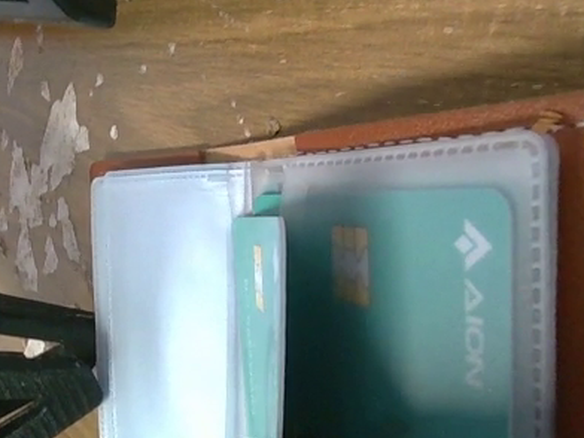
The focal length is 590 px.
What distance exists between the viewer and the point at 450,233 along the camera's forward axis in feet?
0.252

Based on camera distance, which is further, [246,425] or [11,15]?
[11,15]

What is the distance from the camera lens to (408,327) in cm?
8.2

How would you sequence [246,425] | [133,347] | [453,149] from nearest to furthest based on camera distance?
[453,149], [246,425], [133,347]

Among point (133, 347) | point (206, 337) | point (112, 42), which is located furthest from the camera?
point (112, 42)

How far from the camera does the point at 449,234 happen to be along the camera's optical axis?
7.7 cm

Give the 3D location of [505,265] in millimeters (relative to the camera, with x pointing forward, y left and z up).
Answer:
(71, -26, -6)

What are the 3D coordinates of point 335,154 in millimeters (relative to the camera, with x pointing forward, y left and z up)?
(95, -7, 10)

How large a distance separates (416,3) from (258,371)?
0.208 ft

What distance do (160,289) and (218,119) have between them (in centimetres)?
4.2

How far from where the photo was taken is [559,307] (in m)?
0.070

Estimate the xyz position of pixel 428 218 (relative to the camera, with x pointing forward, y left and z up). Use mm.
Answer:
(80, -18, 0)

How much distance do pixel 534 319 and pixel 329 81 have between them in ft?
0.185

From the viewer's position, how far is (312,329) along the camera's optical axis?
97 millimetres

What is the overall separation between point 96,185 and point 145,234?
27 mm

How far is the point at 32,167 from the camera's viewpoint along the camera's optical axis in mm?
231

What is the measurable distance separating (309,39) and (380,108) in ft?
0.072

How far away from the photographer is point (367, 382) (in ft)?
0.288

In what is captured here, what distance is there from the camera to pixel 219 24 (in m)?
0.131

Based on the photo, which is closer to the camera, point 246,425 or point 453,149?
point 453,149

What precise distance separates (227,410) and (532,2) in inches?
3.52

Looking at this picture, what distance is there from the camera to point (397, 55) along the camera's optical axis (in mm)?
95

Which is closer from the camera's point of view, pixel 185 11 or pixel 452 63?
pixel 452 63
